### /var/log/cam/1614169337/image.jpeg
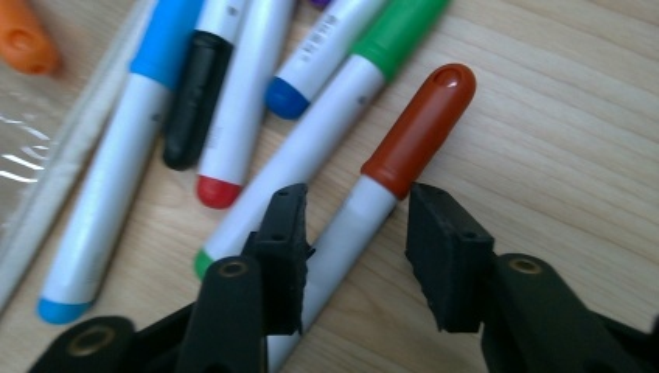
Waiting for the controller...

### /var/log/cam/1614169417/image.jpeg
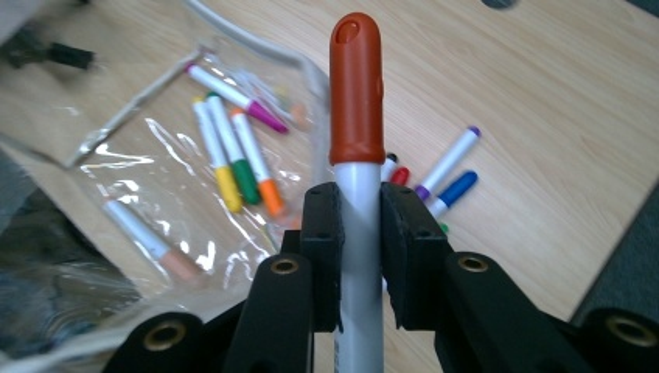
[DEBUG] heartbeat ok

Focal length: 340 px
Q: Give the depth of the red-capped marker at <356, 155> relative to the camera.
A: 10.7cm
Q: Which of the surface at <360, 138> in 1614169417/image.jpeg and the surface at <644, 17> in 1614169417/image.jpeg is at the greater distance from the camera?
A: the surface at <644, 17> in 1614169417/image.jpeg
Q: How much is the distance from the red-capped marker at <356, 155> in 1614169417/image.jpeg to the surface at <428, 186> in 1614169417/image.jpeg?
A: 23.5cm
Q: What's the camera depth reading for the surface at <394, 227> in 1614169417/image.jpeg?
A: 8.9cm
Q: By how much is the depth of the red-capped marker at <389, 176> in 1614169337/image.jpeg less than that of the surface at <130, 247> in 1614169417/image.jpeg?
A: 22.0cm
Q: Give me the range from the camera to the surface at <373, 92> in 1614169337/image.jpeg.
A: 11.1cm
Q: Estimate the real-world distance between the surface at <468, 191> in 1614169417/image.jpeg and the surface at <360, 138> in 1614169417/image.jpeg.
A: 26.3cm
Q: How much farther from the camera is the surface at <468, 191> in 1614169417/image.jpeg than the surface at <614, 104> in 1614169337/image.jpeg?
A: 22.4cm
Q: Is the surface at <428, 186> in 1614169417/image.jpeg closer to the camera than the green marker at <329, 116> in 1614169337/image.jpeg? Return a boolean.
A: false
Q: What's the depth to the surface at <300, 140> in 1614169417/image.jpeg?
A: 35.5cm
